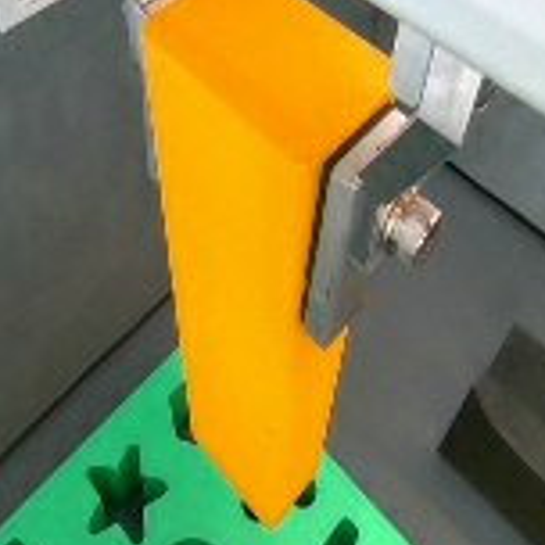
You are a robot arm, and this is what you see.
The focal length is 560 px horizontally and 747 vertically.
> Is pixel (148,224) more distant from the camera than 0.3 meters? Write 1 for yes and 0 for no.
1
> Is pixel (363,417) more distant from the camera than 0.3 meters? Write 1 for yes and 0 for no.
1
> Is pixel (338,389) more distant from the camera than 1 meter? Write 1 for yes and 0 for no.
0
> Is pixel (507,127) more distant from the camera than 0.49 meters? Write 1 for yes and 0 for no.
1
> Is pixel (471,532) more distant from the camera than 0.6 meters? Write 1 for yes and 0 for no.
0
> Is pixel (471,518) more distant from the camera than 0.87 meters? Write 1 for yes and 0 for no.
0
